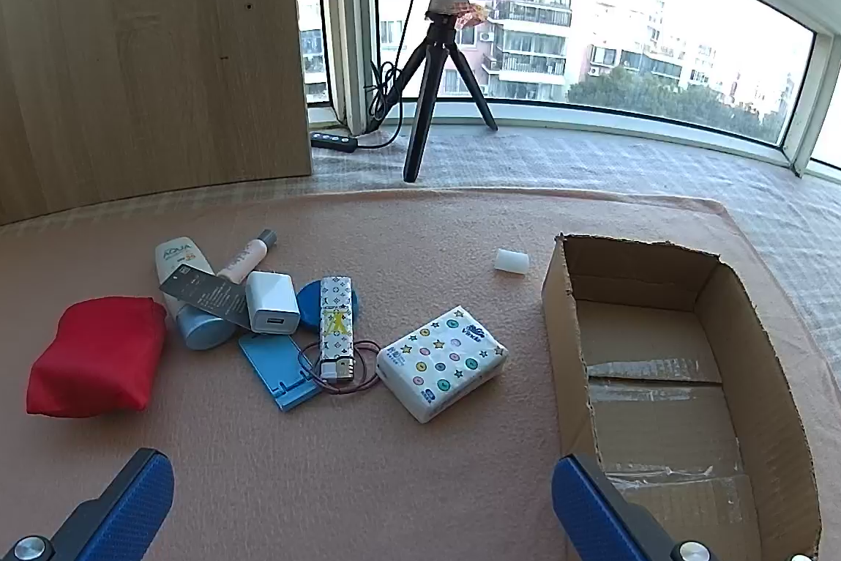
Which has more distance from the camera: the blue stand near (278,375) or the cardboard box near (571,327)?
the blue stand
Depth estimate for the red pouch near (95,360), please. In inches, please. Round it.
11 inches
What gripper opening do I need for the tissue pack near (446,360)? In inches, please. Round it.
3 inches
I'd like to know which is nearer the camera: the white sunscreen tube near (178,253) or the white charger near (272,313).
the white charger
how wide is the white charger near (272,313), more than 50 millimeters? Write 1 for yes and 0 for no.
0
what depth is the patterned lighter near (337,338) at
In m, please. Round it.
0.32 meters
